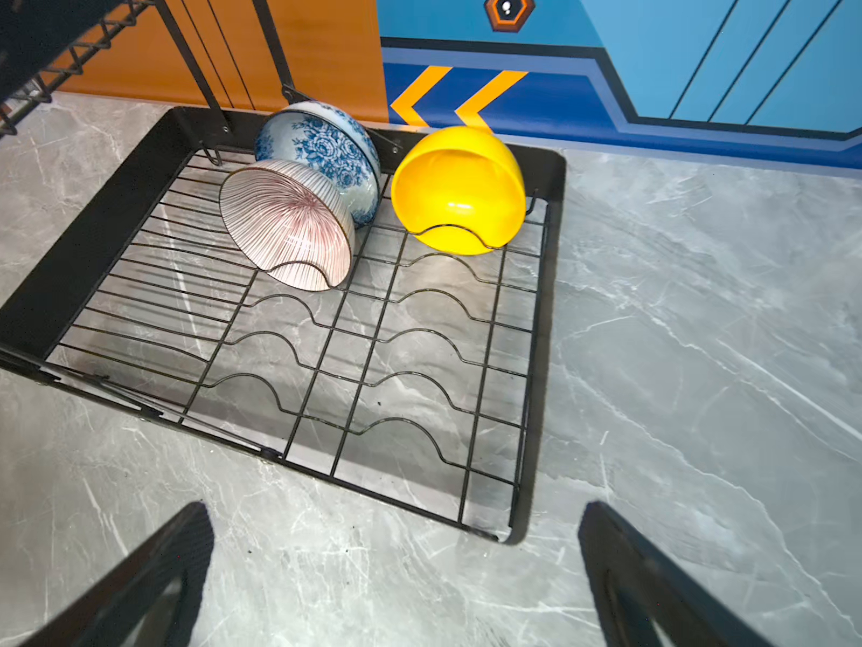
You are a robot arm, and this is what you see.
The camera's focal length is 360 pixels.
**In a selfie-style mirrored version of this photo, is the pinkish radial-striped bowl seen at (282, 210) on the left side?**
no

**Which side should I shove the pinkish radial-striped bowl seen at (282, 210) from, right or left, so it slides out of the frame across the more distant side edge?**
left

